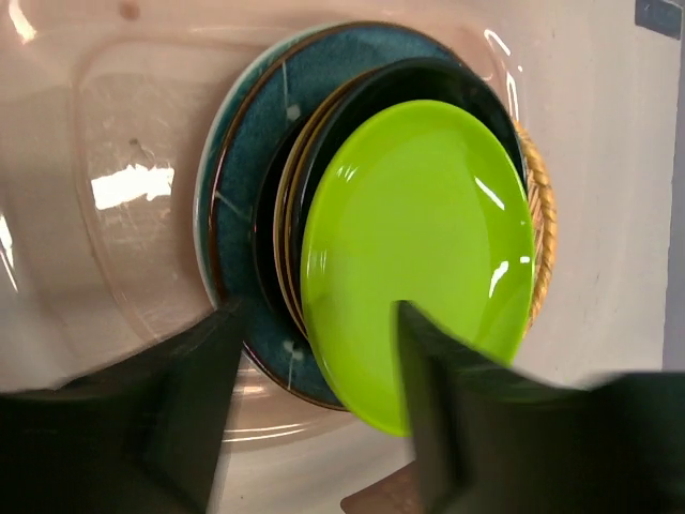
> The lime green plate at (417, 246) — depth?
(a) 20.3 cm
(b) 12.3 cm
a
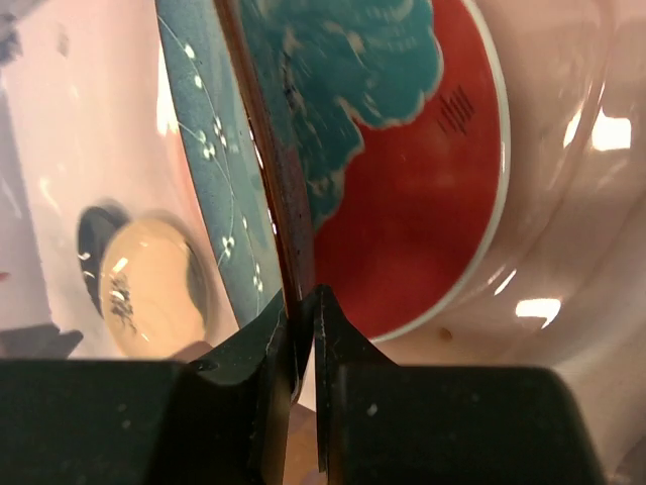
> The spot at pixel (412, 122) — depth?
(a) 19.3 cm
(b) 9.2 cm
a
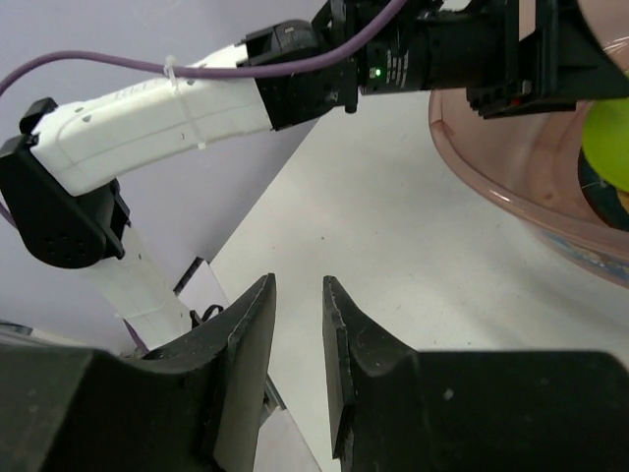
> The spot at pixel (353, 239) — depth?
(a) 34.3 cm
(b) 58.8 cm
b
